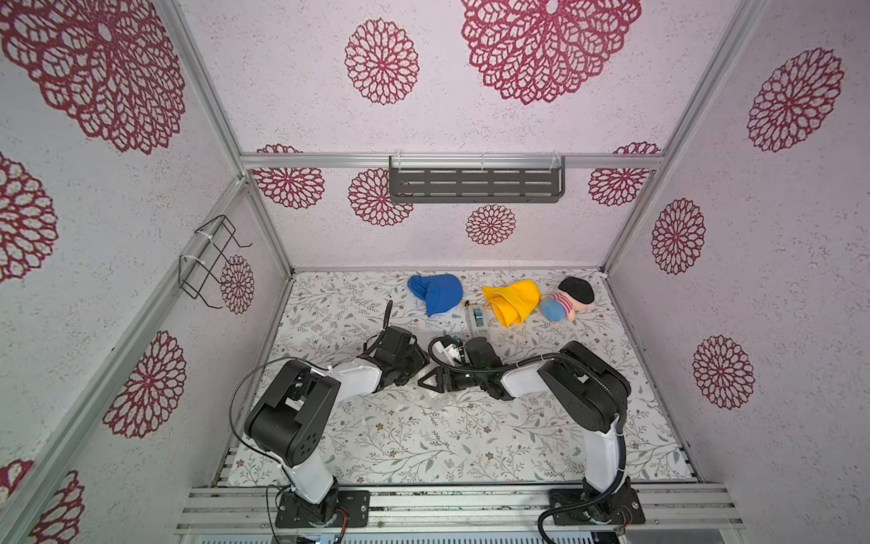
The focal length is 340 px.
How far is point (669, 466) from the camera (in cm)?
81.5
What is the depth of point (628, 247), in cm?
116.6
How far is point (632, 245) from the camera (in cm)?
115.0
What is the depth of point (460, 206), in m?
1.097
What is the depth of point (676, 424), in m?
0.929
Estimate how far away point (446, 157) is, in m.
0.933
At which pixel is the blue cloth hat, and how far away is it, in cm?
(440, 293), 112.6 cm
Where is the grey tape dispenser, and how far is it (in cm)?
(478, 313), 104.5 cm
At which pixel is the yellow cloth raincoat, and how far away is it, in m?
(512, 302), 1.040 m
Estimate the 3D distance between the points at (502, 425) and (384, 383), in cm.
36.3
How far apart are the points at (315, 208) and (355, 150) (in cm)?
24.9
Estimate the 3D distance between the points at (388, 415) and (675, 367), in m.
0.808
